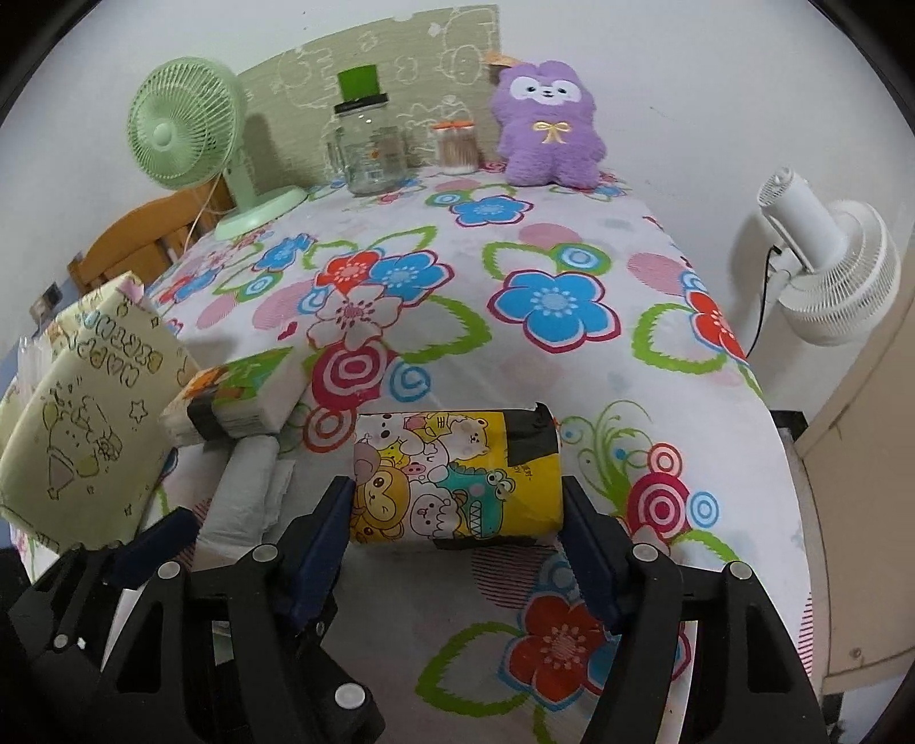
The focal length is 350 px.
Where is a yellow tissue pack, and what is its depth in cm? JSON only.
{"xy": [457, 475], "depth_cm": 11.1}
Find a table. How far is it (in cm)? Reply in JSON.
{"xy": [572, 274], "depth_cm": 22.9}
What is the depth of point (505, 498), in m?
0.11
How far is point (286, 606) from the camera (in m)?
0.06
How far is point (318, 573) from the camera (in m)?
0.08
